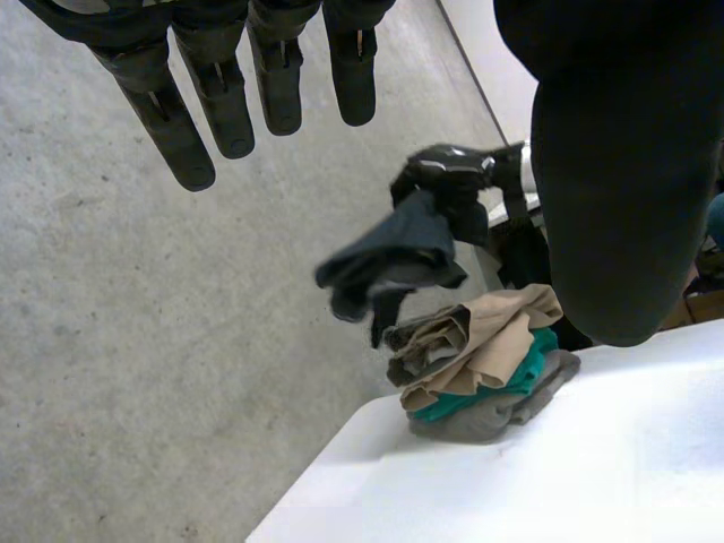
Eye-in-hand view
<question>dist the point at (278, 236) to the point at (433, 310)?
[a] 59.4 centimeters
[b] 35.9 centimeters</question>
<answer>[a]</answer>
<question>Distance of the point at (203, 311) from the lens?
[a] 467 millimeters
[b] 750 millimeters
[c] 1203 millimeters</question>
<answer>[b]</answer>
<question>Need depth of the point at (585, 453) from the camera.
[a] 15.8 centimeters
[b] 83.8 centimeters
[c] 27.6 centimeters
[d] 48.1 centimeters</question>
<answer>[d]</answer>
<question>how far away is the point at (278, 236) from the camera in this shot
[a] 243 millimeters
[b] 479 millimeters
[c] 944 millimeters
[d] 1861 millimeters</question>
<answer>[c]</answer>
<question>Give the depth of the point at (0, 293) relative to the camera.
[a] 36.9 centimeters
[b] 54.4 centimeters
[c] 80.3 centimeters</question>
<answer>[b]</answer>
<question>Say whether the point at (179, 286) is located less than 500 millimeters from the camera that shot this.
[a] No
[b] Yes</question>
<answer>[a]</answer>
